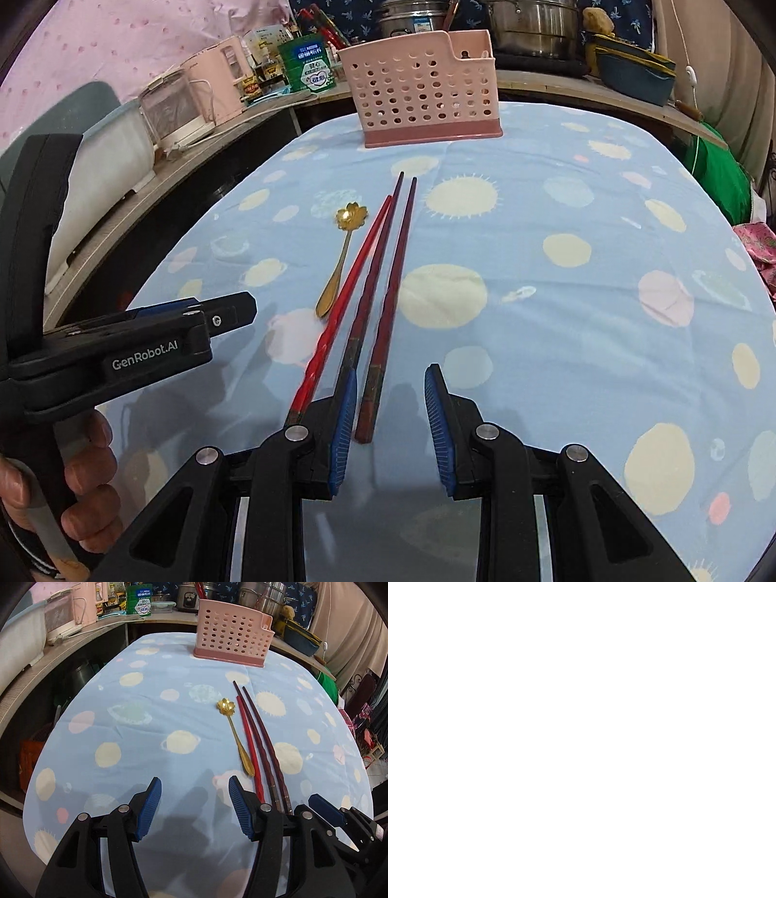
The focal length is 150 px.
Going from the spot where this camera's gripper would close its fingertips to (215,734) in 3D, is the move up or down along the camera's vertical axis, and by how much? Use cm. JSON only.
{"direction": "up", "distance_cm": 4.1}

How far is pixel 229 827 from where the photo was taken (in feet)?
0.403

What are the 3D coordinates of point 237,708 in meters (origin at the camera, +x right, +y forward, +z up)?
(0.067, 0.219, 0.047)

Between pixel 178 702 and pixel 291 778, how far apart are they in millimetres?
191

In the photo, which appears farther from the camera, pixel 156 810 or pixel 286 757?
pixel 286 757

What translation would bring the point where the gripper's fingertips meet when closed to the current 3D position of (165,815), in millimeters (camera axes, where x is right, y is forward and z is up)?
(-27, -6, -36)

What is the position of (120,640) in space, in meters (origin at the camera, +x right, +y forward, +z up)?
(-0.336, 0.510, 0.449)

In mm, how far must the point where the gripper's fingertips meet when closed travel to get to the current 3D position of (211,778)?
28

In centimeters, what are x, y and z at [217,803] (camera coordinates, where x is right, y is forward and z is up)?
(2.3, 13.6, -6.3)

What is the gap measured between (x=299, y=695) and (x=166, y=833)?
0.366 m

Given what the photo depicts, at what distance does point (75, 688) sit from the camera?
403 mm

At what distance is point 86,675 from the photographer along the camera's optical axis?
1.377 feet

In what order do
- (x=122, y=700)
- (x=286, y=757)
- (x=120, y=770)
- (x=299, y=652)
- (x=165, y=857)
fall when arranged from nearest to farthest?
(x=165, y=857) → (x=120, y=770) → (x=286, y=757) → (x=122, y=700) → (x=299, y=652)

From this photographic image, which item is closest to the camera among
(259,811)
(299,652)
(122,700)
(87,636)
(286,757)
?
(259,811)

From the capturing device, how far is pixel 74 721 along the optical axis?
0.173 m

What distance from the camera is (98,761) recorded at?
0.145 meters

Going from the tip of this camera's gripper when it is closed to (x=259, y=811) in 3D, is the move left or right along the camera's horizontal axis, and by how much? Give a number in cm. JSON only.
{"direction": "right", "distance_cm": 3.7}

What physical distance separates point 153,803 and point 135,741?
0.093m

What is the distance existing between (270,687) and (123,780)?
0.305 metres

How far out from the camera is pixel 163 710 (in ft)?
0.658

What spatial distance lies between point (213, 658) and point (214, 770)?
0.891ft

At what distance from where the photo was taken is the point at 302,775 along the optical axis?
16.0cm

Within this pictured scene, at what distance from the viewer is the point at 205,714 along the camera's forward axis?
20.3cm

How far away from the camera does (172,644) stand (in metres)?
0.360

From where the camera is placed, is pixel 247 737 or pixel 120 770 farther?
pixel 247 737

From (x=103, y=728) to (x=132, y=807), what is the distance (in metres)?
0.138

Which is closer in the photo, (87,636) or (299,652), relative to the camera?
(87,636)
